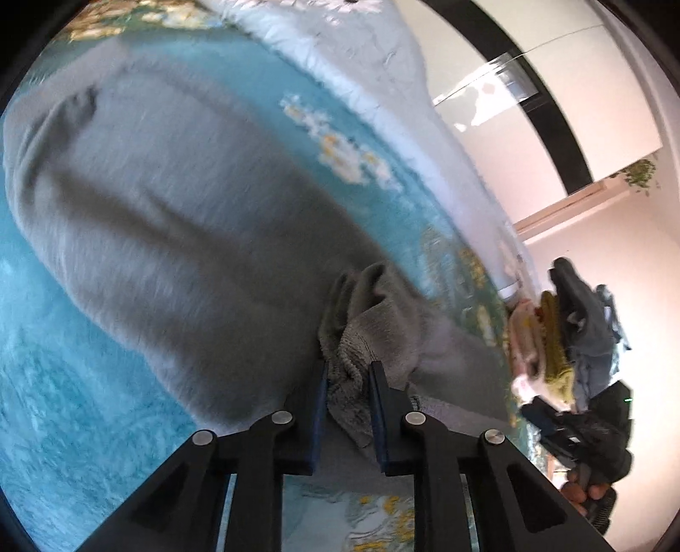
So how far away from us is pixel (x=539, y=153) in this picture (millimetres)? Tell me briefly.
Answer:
Measured from the camera, pixel (x=539, y=153) is 1151 millimetres away.
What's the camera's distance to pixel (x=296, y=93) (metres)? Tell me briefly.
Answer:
Looking through the camera, pixel (x=296, y=93) is about 0.299 metres away.
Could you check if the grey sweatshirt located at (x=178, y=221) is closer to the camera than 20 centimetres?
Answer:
yes
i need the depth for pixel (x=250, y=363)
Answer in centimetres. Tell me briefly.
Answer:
Pixel (x=250, y=363) is at a depth of 11.4 centimetres.
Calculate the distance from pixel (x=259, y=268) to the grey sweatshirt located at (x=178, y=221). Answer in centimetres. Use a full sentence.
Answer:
The actual distance between pixel (x=259, y=268) and the grey sweatshirt located at (x=178, y=221) is close to 5.1 centimetres.
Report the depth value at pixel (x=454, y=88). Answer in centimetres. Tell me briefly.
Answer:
The distance between the lens and pixel (x=454, y=88) is 110.5 centimetres.
